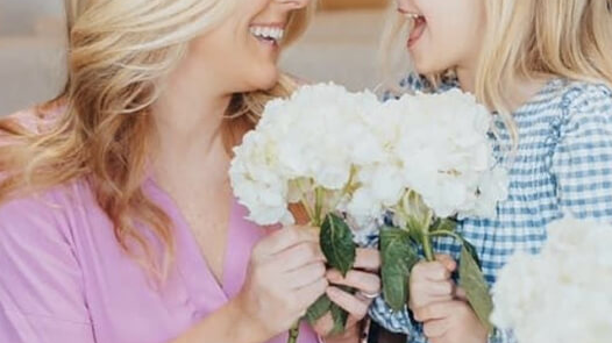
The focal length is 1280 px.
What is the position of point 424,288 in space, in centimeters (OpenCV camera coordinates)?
(11, 11, 120)

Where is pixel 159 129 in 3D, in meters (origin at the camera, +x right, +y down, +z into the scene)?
(-0.18, -0.05, 1.59)

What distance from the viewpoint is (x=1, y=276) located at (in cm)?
144

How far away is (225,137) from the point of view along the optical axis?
163 cm

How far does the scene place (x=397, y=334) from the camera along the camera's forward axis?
5.35 feet

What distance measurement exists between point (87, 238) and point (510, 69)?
22.3 inches

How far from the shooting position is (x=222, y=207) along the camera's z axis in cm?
160

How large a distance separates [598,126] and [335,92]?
1.60 ft

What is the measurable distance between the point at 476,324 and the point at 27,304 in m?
0.51

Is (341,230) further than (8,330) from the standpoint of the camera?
No

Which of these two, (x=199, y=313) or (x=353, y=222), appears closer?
(x=353, y=222)

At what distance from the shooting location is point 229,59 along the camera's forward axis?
150cm

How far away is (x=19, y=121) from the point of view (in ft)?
5.18

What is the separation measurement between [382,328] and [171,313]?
27cm

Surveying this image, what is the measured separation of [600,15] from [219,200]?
55 centimetres

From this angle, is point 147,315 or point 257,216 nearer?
point 257,216

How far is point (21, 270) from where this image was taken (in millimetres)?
1439

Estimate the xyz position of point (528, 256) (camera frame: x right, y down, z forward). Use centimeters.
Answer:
(15, 6, 87)

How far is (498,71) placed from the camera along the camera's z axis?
1.61m

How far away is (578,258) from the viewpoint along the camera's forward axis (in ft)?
2.72

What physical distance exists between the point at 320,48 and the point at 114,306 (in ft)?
5.48
